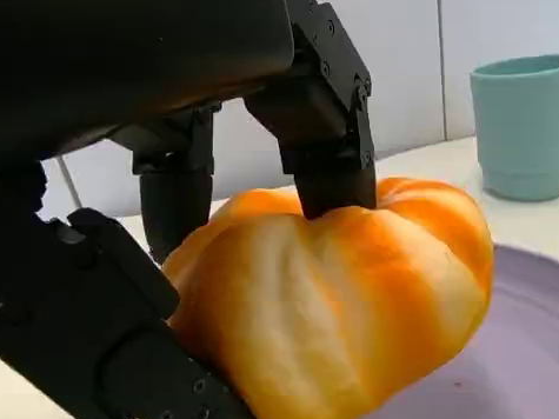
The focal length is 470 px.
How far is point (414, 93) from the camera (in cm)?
44.5
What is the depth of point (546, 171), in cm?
30.0
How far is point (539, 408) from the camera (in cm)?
17.0
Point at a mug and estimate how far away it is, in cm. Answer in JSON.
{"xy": [531, 99], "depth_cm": 28.1}
